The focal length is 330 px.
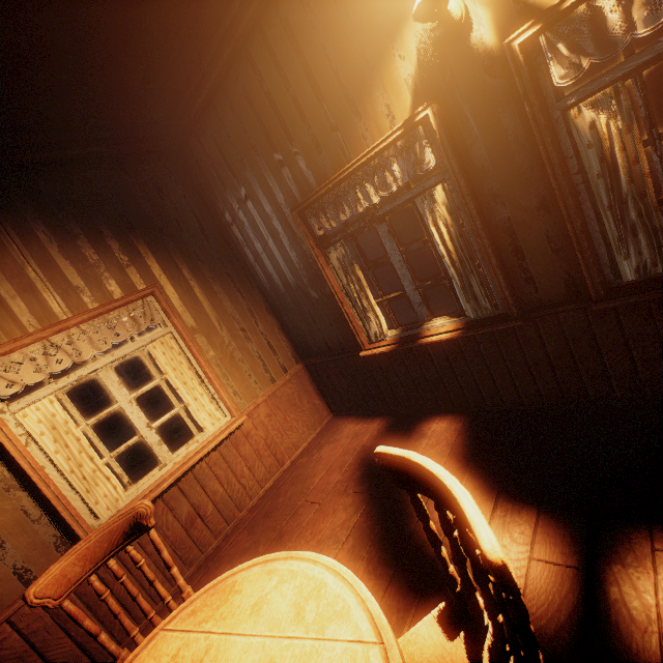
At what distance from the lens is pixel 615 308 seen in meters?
2.12

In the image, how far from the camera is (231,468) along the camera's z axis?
3.43 metres

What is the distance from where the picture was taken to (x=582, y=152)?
1865 mm

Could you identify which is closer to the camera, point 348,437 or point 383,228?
point 383,228

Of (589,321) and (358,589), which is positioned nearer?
(358,589)

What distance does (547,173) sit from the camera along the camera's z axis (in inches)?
80.2

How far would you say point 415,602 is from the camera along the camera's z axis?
6.01 feet

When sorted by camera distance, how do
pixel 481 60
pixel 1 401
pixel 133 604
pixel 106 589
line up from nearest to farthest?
1. pixel 106 589
2. pixel 481 60
3. pixel 1 401
4. pixel 133 604

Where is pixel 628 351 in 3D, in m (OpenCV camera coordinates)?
(1.97, 0.13, 2.20)

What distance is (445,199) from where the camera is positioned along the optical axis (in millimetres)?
2396

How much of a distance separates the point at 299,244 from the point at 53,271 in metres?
2.16

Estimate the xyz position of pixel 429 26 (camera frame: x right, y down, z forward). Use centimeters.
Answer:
(60, -187, 203)

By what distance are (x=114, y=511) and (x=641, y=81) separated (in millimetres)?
4428

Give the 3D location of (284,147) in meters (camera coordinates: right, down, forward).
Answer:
(-0.43, -1.68, 3.03)

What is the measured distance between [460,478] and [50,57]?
4147 mm

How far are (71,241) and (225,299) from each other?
1.46m

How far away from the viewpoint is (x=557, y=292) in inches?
90.8

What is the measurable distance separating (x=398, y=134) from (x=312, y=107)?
2.77 feet

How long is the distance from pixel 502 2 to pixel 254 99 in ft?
6.65

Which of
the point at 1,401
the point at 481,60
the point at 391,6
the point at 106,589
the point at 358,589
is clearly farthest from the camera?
the point at 1,401

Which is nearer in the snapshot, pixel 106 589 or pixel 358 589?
pixel 358 589

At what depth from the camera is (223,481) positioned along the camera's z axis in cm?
335

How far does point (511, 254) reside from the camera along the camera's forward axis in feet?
7.75
